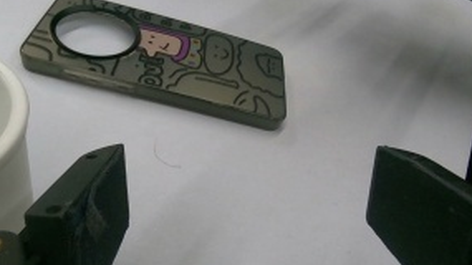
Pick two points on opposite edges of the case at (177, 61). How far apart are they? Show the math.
Real span ≈ 16.3 cm
Endpoints: (35, 27), (283, 88)
Span in pixels = √((283 - 35)² + (88 - 27)²) = 255 px
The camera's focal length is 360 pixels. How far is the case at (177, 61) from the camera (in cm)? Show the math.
Distance = focal length · real span / span in pixels = 360 · 16.3 / 255 = 23.0 cm
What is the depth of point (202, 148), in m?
0.211
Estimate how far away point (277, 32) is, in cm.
30.9
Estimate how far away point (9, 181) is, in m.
0.078
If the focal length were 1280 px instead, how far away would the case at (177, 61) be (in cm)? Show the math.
Distance = focal length · real span / span in pixels = 1280 · 16.3 / 255 = 81.8 cm
